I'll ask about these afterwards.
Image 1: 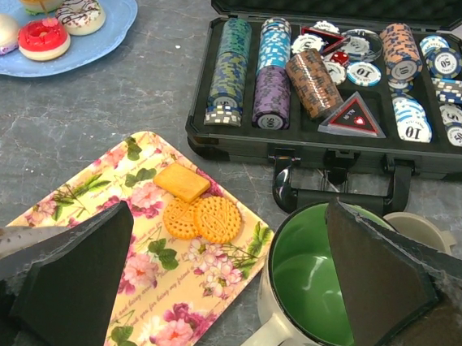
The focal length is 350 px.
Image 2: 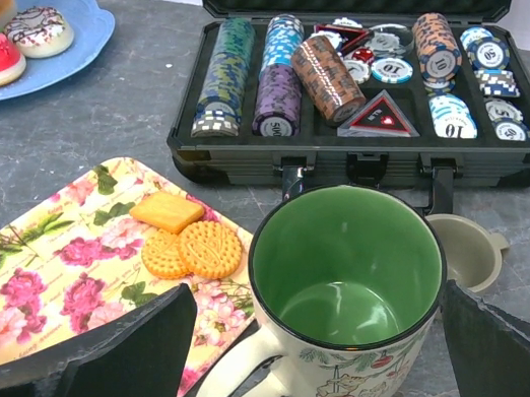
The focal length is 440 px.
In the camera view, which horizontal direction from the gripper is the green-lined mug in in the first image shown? right
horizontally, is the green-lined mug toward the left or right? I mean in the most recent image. right
